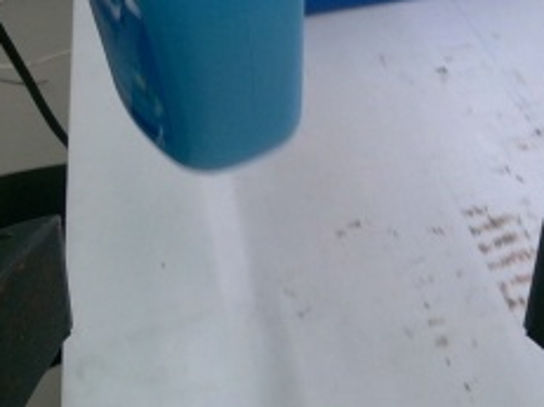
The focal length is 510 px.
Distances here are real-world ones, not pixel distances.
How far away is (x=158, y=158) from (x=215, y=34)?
24.6 cm

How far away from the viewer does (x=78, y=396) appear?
0.792 ft

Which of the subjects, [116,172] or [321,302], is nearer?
[321,302]

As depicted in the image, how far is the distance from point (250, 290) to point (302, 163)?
3.56 inches

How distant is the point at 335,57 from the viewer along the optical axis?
1.221 ft

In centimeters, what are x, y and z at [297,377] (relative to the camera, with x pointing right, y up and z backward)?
(1.2, -8.3, -24.4)

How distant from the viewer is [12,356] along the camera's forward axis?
0.238 feet

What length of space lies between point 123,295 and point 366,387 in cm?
13.2

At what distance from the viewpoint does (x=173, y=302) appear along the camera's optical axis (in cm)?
26.8

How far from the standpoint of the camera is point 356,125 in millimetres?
334

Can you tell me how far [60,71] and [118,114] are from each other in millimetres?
1215

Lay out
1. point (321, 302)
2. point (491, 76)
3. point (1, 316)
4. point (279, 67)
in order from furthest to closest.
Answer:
1. point (491, 76)
2. point (321, 302)
3. point (279, 67)
4. point (1, 316)

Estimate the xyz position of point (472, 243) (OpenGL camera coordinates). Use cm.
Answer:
(10.8, -2.2, -28.3)

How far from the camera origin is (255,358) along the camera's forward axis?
0.819ft

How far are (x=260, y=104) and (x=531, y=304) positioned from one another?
0.210ft

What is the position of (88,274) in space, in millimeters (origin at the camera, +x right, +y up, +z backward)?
(-102, -39, -278)

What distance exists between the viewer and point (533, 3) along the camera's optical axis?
403 millimetres

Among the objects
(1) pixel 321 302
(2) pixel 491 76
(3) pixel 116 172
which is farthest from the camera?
(2) pixel 491 76

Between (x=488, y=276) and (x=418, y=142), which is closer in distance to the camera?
(x=488, y=276)

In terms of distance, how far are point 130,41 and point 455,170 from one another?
0.855 feet

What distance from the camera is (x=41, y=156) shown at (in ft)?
4.022

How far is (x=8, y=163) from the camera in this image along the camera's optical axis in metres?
1.214

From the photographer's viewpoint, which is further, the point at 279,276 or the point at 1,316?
the point at 279,276
